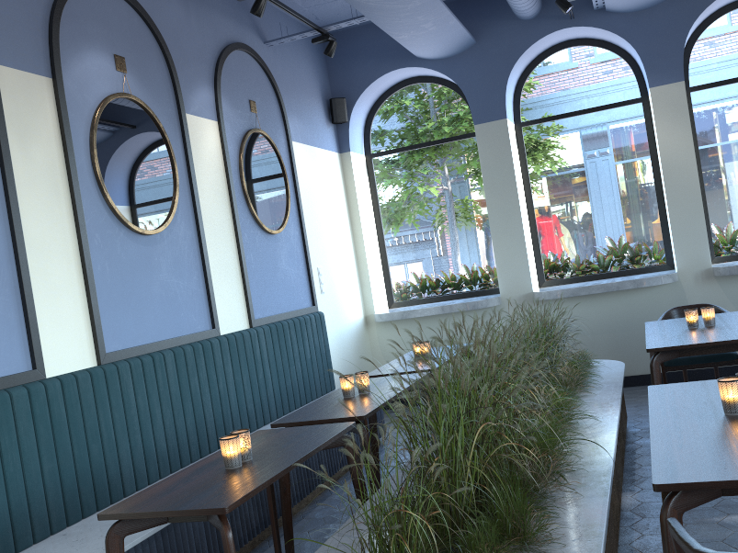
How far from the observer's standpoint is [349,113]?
27.4ft

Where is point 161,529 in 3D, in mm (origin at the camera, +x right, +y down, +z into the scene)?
(-938, 1144, 3647)

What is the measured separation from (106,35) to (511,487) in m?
3.60

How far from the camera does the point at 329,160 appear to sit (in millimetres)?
8065

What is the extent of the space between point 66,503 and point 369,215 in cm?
536

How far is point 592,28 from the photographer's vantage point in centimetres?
765

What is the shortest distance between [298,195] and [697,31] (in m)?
4.07

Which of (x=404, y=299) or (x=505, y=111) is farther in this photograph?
(x=404, y=299)

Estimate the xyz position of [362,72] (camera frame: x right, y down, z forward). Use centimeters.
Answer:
(-7, -207, 828)

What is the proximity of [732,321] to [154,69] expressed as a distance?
402 cm

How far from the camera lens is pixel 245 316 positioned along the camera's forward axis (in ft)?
19.4

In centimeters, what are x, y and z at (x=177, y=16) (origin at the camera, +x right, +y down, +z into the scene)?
(-132, -179, 562)

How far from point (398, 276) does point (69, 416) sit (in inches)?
207

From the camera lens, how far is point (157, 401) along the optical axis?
4586mm

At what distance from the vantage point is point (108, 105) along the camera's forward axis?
4.68 meters

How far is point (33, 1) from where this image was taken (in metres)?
4.21

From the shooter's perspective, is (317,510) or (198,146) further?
(198,146)

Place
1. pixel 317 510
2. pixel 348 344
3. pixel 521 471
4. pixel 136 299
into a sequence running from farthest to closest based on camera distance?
1. pixel 348 344
2. pixel 317 510
3. pixel 136 299
4. pixel 521 471

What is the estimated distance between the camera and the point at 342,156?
27.6ft

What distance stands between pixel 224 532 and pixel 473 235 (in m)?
6.29

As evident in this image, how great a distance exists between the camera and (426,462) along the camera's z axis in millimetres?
2665

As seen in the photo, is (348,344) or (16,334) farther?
(348,344)

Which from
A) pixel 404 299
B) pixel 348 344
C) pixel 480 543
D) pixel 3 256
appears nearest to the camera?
pixel 480 543
